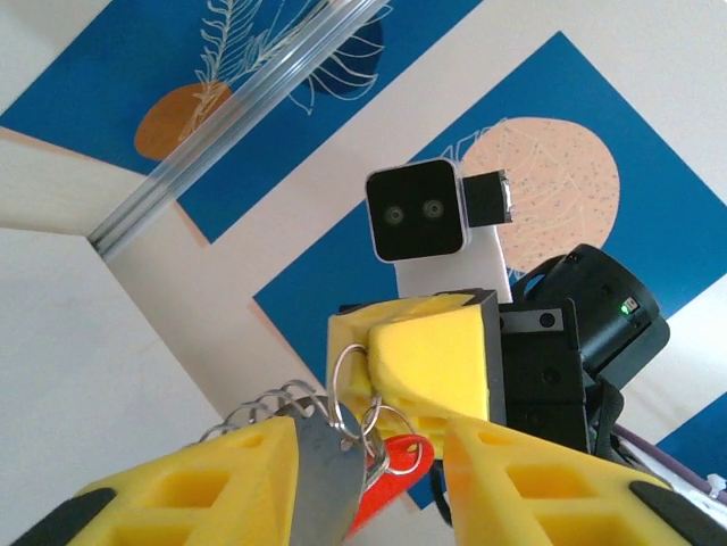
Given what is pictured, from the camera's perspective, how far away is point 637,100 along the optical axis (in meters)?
0.636

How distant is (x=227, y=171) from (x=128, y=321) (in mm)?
275

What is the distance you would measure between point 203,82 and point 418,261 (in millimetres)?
546

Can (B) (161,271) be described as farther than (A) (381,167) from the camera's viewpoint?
Yes

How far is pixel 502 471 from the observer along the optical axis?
68mm

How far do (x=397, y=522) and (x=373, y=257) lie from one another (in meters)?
0.405

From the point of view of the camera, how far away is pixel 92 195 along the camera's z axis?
647mm

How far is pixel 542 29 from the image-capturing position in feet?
2.153

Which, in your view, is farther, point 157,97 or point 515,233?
point 515,233

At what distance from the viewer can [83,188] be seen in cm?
62.3

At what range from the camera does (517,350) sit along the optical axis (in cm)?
17.8

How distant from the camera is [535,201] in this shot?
65.6cm

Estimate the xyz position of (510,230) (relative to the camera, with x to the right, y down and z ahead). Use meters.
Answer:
(0.216, -0.062, 0.660)

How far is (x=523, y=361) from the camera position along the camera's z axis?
17.3 cm

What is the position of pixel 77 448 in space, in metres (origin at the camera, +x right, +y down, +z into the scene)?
(-0.276, 0.170, 0.427)

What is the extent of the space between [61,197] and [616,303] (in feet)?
2.209

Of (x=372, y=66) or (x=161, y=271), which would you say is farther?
(x=161, y=271)

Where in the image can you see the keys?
(392, 472)
